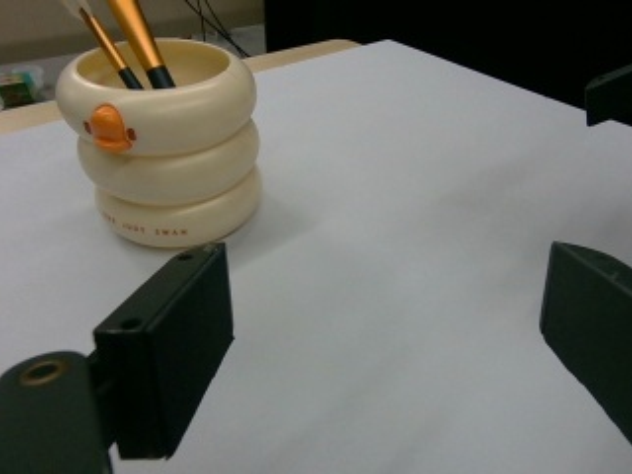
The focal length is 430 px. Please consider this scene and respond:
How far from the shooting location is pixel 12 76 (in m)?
1.852

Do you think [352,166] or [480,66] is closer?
[352,166]

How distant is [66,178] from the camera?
1.078 ft

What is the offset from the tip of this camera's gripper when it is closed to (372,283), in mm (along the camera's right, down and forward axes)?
(14, 20, 143)

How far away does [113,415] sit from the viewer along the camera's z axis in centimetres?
7.0

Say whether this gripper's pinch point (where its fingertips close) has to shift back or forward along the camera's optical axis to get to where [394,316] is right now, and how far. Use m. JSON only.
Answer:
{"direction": "forward", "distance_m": 0.124}

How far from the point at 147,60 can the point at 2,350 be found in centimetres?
17.0

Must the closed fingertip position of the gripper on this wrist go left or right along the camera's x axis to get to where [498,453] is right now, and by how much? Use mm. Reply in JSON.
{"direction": "right", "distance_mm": 60}

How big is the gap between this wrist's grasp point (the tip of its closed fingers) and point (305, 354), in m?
0.119

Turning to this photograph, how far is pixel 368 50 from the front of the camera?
0.587 meters

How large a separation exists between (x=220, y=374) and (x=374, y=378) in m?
0.074

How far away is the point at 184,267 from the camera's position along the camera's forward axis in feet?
0.286

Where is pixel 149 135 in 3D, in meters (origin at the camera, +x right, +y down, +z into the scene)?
(-0.080, -0.049, 0.214)

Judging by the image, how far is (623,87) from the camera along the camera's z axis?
209mm

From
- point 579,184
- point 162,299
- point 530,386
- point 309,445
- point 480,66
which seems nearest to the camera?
point 162,299

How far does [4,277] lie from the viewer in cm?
25.2

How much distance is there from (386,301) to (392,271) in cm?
2.5

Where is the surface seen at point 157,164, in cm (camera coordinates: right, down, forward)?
(-8.1, -3.7, 22.9)

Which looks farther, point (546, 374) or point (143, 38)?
point (143, 38)

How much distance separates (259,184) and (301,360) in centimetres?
12.9

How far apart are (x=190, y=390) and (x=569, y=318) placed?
0.256 ft

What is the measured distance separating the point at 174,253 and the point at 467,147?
0.892 ft

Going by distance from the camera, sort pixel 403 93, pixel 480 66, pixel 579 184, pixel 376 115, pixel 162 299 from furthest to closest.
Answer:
pixel 480 66 > pixel 403 93 > pixel 376 115 > pixel 579 184 > pixel 162 299

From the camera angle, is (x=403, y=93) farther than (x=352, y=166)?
Yes

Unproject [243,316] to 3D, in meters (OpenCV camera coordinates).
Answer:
(-0.038, 0.043, 0.234)

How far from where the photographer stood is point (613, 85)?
209mm

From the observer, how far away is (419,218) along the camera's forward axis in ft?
0.999
